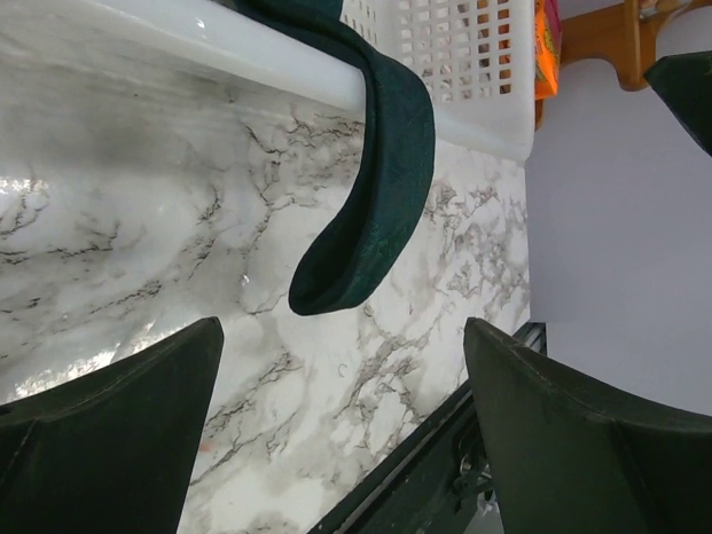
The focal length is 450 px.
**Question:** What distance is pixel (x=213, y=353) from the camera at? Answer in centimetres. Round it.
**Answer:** 14 centimetres

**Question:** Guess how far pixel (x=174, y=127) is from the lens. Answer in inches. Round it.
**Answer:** 8 inches

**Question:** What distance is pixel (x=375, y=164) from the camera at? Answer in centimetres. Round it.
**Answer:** 14 centimetres

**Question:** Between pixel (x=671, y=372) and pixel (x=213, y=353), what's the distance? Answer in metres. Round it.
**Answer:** 0.80 metres

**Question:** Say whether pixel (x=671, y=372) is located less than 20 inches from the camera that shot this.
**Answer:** nope

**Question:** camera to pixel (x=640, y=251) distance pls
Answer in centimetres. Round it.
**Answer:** 70 centimetres

